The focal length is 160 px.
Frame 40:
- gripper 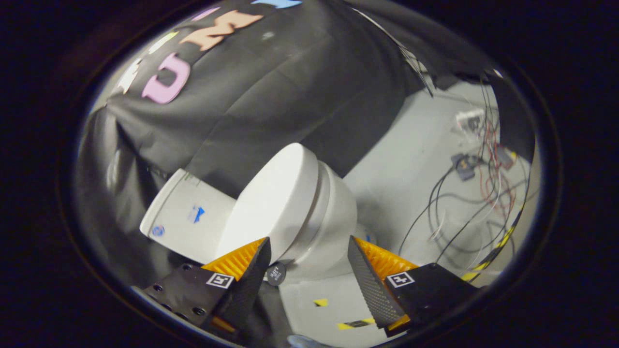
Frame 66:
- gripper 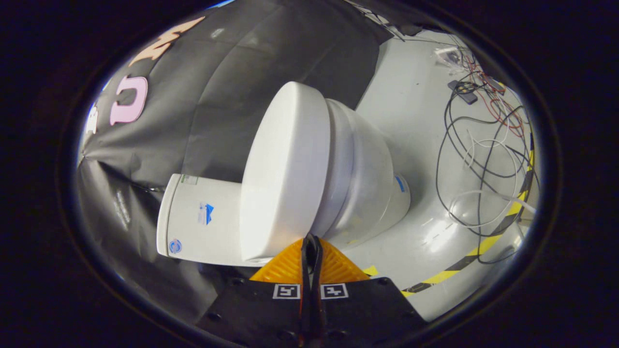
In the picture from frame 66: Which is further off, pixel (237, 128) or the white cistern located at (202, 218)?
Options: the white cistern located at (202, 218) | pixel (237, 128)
pixel (237, 128)
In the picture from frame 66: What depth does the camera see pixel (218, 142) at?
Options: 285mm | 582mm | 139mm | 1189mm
582mm
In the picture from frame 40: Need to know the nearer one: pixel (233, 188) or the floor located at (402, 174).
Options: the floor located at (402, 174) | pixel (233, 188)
the floor located at (402, 174)
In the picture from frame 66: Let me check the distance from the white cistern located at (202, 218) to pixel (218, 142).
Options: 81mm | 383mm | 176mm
383mm
